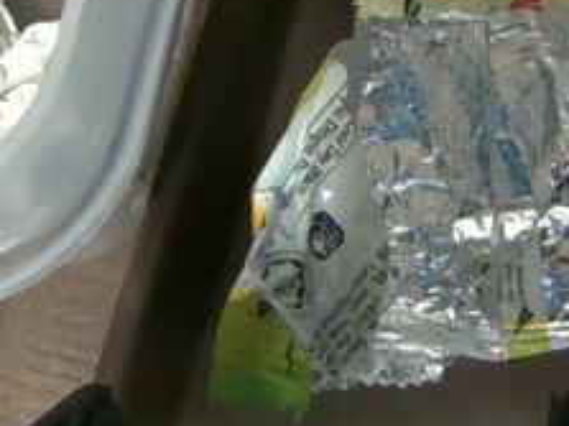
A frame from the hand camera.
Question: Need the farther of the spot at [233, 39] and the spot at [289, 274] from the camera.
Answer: The spot at [233, 39]

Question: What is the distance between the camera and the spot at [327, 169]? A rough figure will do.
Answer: 110 millimeters

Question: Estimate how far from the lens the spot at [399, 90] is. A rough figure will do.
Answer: 157 millimeters

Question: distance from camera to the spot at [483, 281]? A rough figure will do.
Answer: 150 millimeters

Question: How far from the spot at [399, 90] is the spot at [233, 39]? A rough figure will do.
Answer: 34 millimeters

